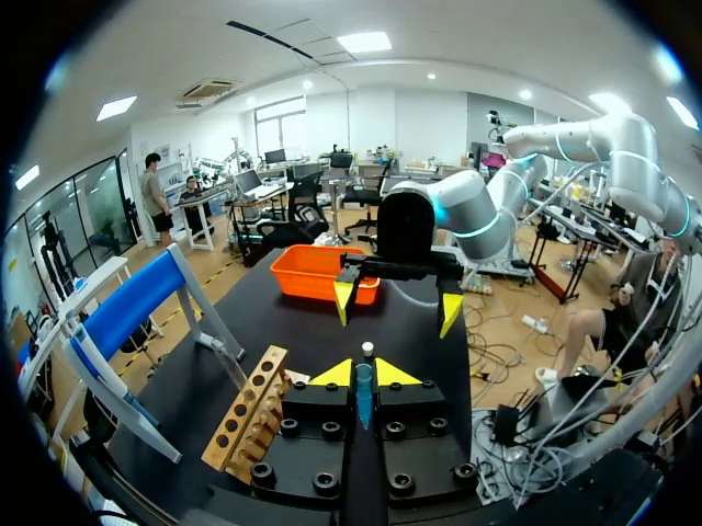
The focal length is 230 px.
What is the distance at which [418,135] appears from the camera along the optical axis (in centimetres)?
430.2

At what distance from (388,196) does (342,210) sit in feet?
11.723

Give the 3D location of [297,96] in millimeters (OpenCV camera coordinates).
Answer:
(-1578, -4338, 4308)

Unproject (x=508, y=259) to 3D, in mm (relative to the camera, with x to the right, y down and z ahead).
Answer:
(1539, -161, 2115)

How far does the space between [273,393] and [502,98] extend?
19.056 feet

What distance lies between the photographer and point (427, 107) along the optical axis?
3918 mm

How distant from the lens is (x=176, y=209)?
3377 millimetres

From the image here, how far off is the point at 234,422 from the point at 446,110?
5.572 metres

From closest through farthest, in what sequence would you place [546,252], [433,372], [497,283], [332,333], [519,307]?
[433,372] → [332,333] → [519,307] → [497,283] → [546,252]

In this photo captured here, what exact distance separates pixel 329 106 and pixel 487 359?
5.600 metres

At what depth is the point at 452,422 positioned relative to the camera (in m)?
0.319

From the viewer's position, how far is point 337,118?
4.480 meters

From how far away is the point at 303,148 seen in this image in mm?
5075

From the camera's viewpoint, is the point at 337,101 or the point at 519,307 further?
the point at 337,101

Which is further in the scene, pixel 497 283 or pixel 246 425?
pixel 497 283

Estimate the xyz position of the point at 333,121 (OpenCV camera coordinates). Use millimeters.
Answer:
(-658, -3547, 4517)

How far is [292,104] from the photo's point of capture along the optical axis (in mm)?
4471

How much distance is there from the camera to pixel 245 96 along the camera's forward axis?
326.4cm

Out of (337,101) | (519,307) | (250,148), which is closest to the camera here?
(519,307)

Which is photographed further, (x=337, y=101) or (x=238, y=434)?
(x=337, y=101)

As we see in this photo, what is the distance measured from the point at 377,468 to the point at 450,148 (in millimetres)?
5394

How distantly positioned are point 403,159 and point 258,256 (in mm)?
3835

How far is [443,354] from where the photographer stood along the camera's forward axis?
1.478ft
